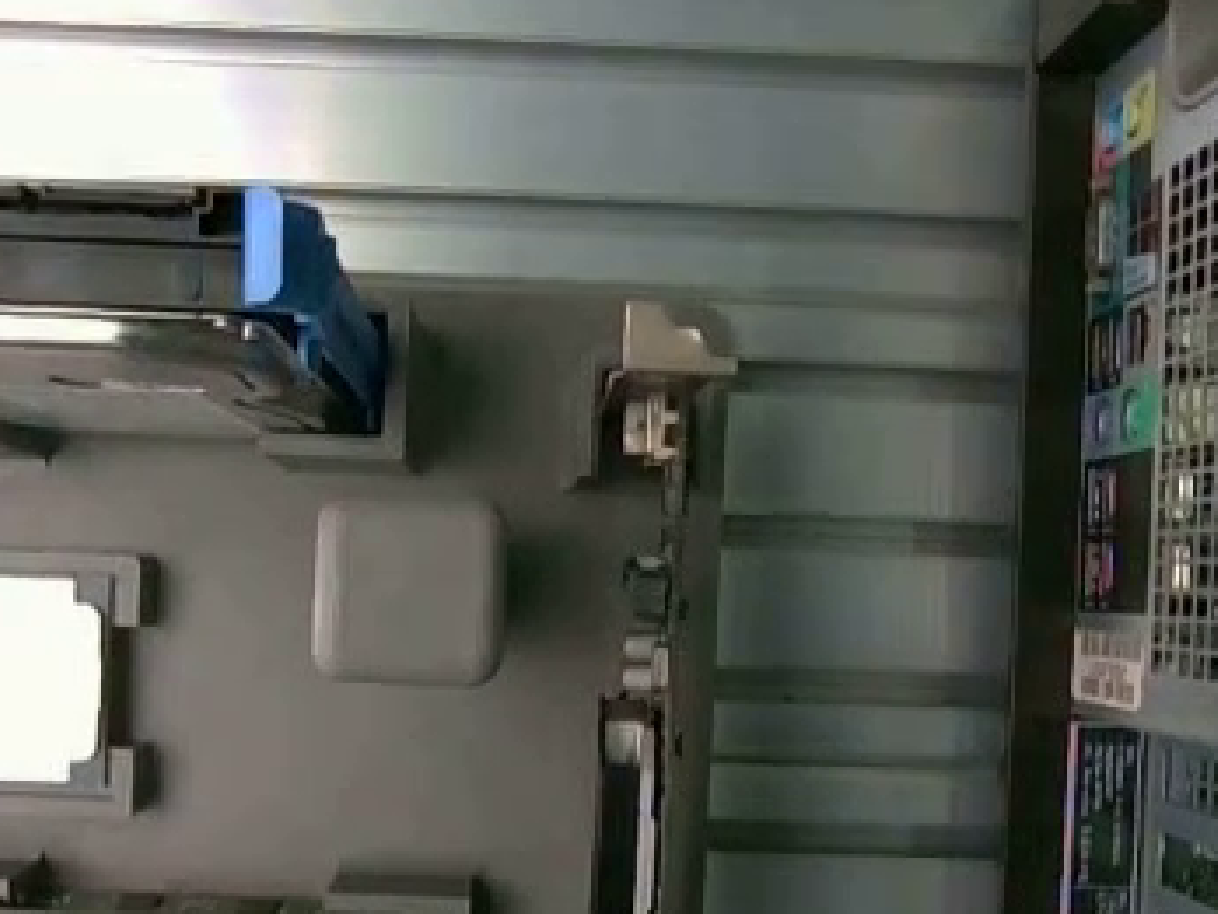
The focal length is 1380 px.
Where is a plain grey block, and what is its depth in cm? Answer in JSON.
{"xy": [404, 565], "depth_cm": 21.0}
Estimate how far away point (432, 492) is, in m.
0.351
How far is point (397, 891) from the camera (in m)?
0.335
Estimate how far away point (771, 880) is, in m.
0.359
